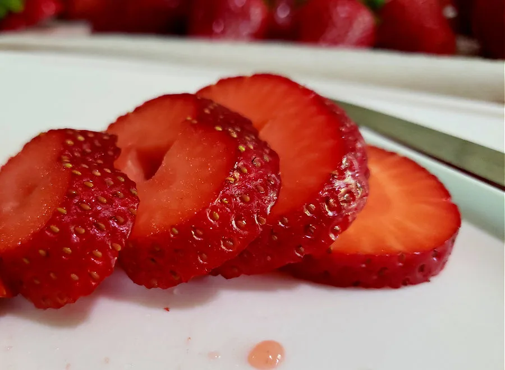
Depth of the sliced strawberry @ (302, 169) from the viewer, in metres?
0.124 metres
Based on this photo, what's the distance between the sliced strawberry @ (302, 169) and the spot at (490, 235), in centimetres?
4.3 centimetres
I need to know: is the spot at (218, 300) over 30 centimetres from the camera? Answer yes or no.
no
